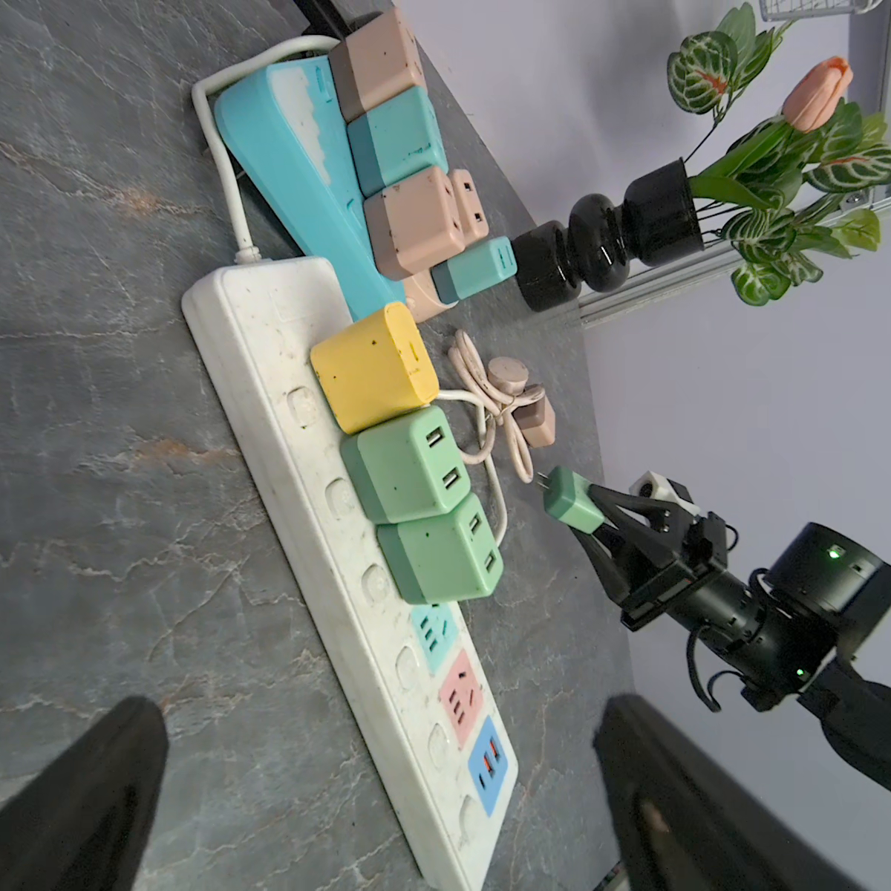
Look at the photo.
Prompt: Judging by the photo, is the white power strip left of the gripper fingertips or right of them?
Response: Left

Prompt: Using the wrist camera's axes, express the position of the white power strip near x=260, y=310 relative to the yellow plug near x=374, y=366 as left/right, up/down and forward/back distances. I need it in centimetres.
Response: 4.8 cm left, 2.2 cm up, 0.2 cm forward

